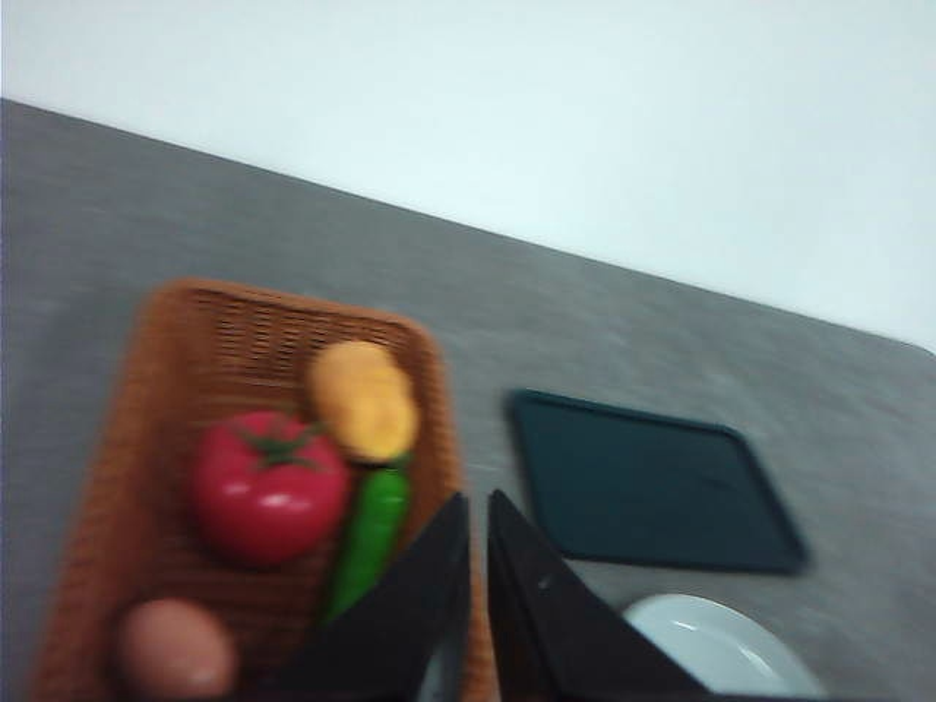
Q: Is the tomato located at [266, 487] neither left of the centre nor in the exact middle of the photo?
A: No
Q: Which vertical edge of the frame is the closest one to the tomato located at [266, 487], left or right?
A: Left
